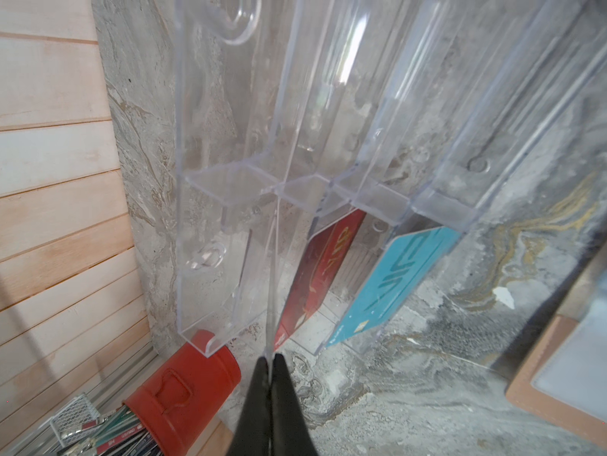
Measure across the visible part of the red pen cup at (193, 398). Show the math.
Actual span ~ 8.7 cm
Opposite edges: (162, 365), (212, 418)
Span in pixels = sqrt((212 - 162)**2 + (418 - 365)**2) = 73 px
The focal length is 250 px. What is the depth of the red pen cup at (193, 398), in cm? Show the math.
Distance = focal length * actual span / span in pixels = 250 * 8.7 / 73 = 29.8 cm
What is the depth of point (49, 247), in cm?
33.6
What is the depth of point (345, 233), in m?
0.127
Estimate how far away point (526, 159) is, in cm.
11.1
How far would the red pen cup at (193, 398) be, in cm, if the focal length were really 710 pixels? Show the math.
Distance = focal length * actual span / span in pixels = 710 * 8.7 / 73 = 84.6 cm
